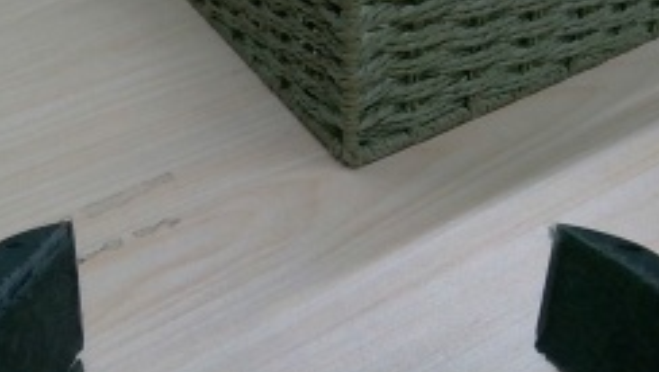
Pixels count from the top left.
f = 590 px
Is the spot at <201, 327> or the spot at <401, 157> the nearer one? spot at <201, 327>
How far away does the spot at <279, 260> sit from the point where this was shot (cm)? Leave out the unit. 21.2
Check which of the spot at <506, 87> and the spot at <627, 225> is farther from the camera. spot at <506, 87>
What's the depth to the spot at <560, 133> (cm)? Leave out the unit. 25.8
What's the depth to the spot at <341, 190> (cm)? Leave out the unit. 23.8
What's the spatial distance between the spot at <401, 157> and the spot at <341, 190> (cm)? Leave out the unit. 3.0
